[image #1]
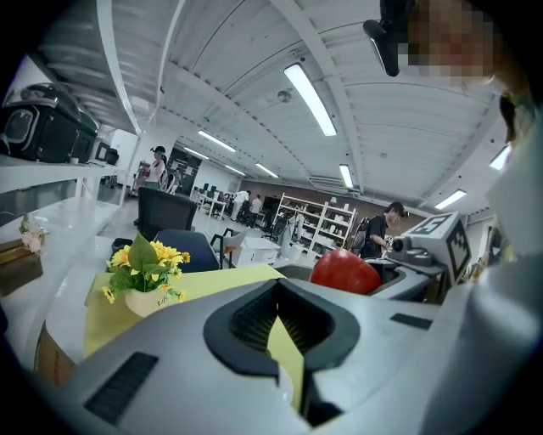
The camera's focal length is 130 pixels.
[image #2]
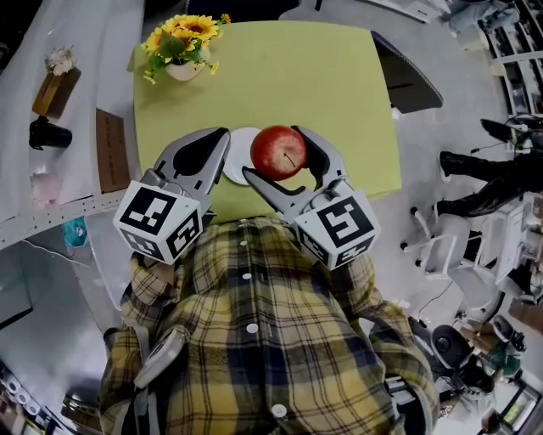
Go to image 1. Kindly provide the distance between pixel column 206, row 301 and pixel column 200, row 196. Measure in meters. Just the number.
5.47
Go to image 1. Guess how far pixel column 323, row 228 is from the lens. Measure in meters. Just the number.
4.31
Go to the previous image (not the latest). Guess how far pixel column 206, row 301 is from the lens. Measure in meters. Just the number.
0.07
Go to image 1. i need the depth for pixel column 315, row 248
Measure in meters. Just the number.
4.32
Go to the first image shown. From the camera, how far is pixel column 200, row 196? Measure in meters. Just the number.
4.66
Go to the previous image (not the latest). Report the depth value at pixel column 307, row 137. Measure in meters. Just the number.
2.62
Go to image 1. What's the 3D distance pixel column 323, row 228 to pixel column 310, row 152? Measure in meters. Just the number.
2.54
